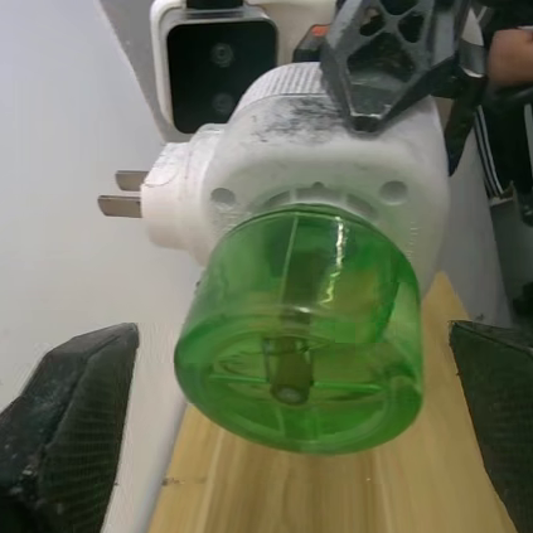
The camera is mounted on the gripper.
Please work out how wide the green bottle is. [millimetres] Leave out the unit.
44
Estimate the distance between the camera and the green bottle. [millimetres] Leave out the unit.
87
